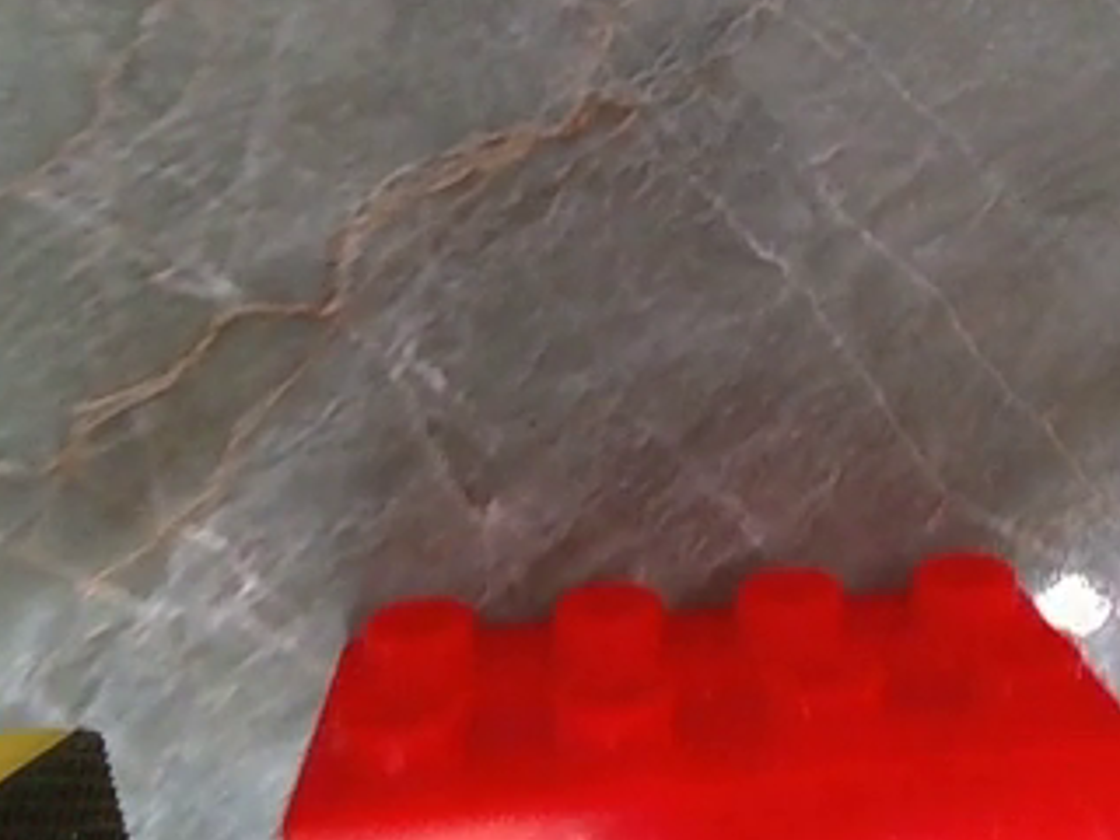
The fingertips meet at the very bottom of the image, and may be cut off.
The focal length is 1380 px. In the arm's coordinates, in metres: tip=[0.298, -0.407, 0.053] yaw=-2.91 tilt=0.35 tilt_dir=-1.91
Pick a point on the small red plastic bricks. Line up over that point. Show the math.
Small red plastic bricks: at (719, 796)
Spot straight below the gripper: (771, 754)
Error right in the image ≈ -0.005 m
Error up in the image ≈ -0.002 m
Image right, in the arm's axes = (cos(yaw), sin(yaw)) = (cos(-2.91), sin(-2.91)) = (-0.973, -0.230)
Image up, in the arm's axes = (-sin(yaw), cos(yaw)) = (0.230, -0.973)
Move = error right × image right + error up × image up = -0.005 × (-0.973, -0.230) + (-0.002) × (0.230, -0.973) = (0.004, 0.003) m
New position = tip + move = (0.298, -0.407) + (0.004, 0.003) = (0.302, -0.404) m
Distance to move = √(0.004² + 0.003²) = 0.005 m
Lined up already (within 0.02 m)? 0.005 < 0.02, so yes
